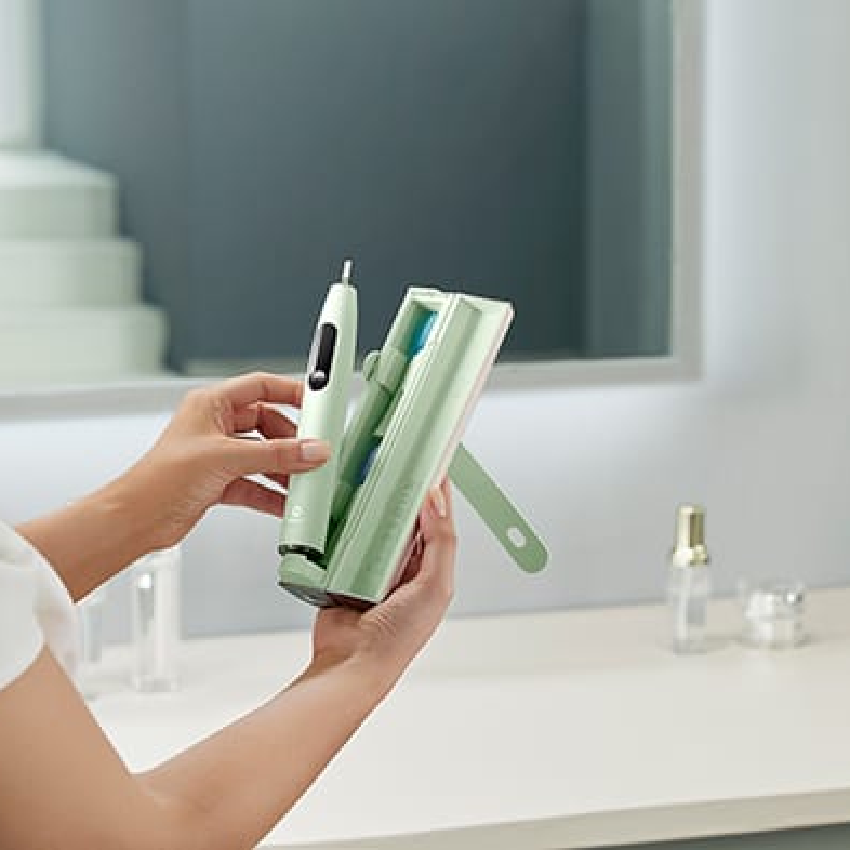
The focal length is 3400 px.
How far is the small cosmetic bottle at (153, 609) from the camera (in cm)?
318.1
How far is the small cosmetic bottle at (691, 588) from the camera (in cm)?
327.5
